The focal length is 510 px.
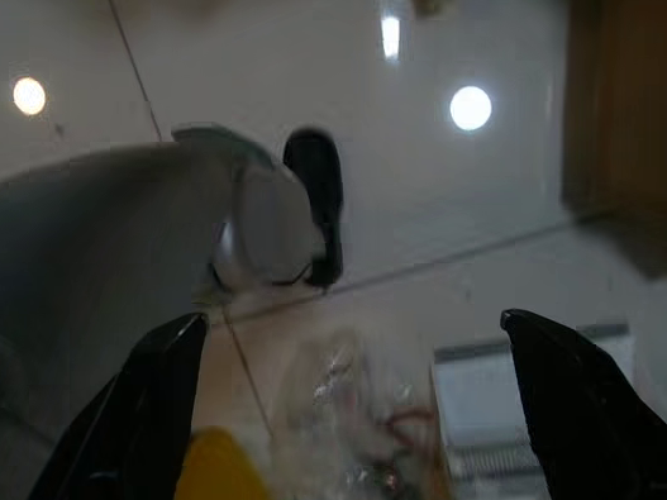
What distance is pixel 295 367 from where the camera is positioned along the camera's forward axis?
2.174 ft

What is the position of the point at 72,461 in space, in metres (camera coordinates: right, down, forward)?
(-0.036, 0.029, 0.069)

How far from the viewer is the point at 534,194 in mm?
599

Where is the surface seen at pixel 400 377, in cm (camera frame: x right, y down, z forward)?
(8.4, 16.0, 64.9)

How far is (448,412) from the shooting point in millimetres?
640

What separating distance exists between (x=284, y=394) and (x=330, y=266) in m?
0.190

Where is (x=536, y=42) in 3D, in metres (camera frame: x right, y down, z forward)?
(0.223, -0.229, 0.563)

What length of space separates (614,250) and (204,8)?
1.811 feet

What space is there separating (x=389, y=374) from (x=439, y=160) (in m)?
0.271

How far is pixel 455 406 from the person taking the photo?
639mm

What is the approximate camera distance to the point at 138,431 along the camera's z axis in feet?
0.250

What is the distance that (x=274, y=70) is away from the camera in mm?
589

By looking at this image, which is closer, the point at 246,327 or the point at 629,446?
the point at 629,446

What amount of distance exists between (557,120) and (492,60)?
0.100 metres

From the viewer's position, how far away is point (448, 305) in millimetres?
630

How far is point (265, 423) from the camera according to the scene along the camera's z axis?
686 millimetres

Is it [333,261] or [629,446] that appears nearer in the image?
[629,446]

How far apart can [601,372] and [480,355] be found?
0.573m

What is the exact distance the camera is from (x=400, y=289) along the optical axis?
63.1cm

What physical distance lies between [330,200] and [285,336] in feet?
0.615
